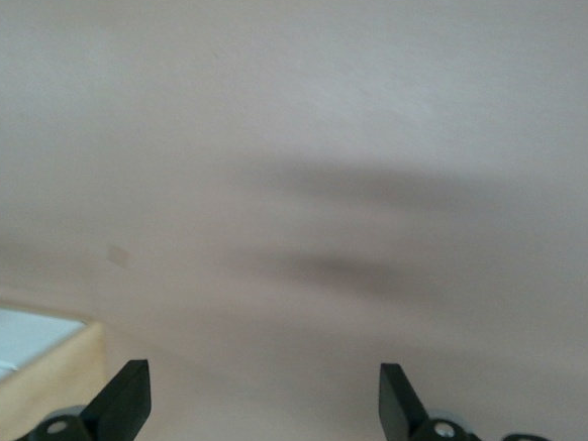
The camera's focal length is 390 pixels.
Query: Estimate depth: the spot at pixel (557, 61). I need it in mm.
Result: 335
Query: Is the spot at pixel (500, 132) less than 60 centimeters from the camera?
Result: Yes
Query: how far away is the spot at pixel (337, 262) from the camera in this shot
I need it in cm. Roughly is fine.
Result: 42
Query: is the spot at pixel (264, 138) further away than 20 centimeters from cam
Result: Yes
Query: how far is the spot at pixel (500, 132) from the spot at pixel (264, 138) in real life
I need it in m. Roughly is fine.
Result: 0.22
